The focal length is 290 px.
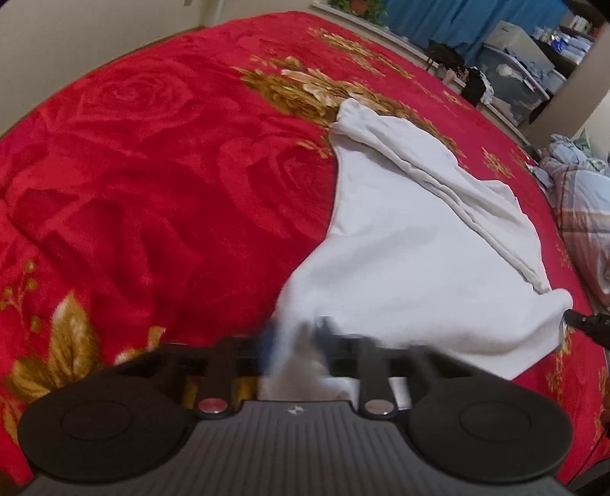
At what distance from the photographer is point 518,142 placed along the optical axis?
64.25 inches

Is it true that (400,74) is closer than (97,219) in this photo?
No

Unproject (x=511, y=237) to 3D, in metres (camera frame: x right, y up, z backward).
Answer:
(0.339, 0.027, -0.358)

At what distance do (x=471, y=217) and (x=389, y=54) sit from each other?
1.136 m

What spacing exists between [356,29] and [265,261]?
2.035 meters

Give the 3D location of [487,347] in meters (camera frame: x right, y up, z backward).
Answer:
(0.176, -0.086, -0.210)

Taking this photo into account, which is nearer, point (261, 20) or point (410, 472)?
point (410, 472)

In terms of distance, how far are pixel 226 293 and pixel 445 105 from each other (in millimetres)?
1056

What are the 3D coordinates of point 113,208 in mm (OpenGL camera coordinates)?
(-135, 34, -175)

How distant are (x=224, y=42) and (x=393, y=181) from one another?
0.444 m

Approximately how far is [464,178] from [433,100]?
1.974ft

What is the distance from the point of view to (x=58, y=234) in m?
0.147

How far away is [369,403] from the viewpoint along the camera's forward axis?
0.061 metres

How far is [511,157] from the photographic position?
3.192ft

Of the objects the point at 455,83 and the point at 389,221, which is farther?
the point at 455,83

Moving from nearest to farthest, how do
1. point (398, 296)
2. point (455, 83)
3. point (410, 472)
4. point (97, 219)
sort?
point (410, 472), point (97, 219), point (398, 296), point (455, 83)

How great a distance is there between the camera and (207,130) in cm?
25.8

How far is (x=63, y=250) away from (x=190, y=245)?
9.6 cm

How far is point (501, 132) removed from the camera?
123.8 centimetres

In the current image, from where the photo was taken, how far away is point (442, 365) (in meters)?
0.079

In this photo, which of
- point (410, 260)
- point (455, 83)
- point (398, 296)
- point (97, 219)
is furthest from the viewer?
point (455, 83)

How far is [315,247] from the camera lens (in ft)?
0.743

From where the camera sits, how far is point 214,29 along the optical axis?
19.73 inches
